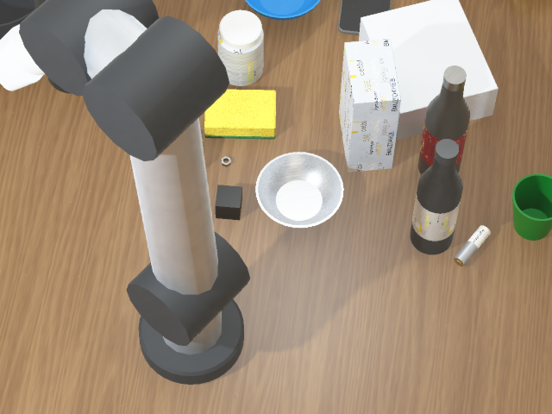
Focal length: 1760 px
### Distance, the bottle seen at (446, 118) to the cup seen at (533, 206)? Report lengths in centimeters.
21 cm

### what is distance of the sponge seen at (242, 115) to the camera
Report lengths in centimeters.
253 cm

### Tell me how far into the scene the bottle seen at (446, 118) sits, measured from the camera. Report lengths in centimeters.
238 cm

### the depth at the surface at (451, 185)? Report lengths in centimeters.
232 cm

